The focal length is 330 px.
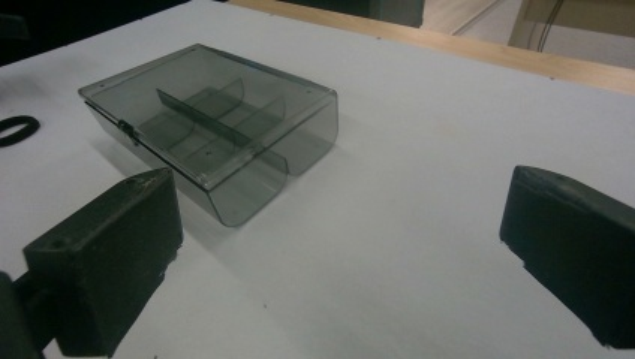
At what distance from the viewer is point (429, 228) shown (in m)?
0.212

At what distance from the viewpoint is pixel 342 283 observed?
0.619ft

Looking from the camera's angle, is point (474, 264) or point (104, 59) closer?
point (474, 264)

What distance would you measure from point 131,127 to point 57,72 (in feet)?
0.947

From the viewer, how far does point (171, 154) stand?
0.214 m

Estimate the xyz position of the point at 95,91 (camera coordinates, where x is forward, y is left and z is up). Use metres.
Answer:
(0.277, 0.190, 0.076)

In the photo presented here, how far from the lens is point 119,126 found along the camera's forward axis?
0.245 m

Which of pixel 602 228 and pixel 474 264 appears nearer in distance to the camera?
pixel 602 228

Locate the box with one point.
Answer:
(217, 135)

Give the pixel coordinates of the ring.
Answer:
(17,130)

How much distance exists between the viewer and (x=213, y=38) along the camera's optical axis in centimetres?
46.5

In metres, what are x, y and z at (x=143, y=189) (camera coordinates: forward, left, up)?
(0.072, 0.039, -0.002)

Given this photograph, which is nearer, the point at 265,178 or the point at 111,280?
the point at 111,280

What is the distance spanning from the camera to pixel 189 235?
0.220 meters

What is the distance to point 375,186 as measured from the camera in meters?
0.240

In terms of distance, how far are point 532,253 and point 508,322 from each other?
0.382 ft

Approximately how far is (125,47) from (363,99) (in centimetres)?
36.8

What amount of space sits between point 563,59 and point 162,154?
0.442m

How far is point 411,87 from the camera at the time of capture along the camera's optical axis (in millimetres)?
333
